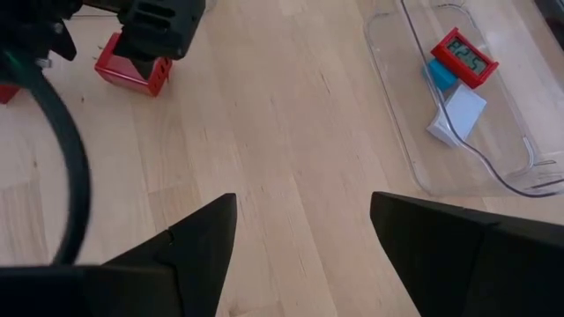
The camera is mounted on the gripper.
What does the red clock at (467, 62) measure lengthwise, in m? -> Roughly 0.062 m at its longest.
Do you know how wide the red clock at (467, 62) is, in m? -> Close to 0.035 m.
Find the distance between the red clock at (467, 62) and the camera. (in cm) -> 30.6 cm or so.
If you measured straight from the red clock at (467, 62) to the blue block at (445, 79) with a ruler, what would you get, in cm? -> I'd say 2.6 cm.
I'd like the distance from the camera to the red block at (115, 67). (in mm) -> It's roughly 277 mm from the lens.
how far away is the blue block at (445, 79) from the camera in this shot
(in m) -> Roughly 0.319 m from the viewpoint.
